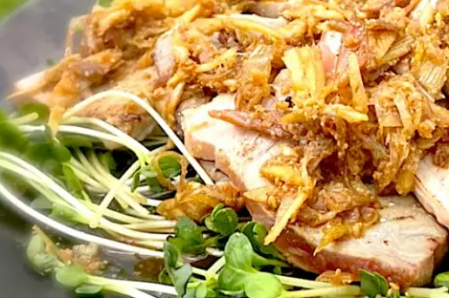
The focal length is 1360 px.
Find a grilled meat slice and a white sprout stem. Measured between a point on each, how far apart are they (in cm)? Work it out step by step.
Grilled meat slice: pixel (302, 244), depth ≈ 34.4 cm
White sprout stem: pixel (64, 195), depth ≈ 37.0 cm
Gap across the image ≈ 6.6 cm
Depth gap = 37.0 - 34.4 = 2.6 cm
Straight-line distance = √(gap across the image² + depth gap²) = √(6.6² + 2.6²) = 7.1 cm
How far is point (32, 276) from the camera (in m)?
0.345
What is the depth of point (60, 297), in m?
0.339
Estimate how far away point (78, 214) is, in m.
0.364
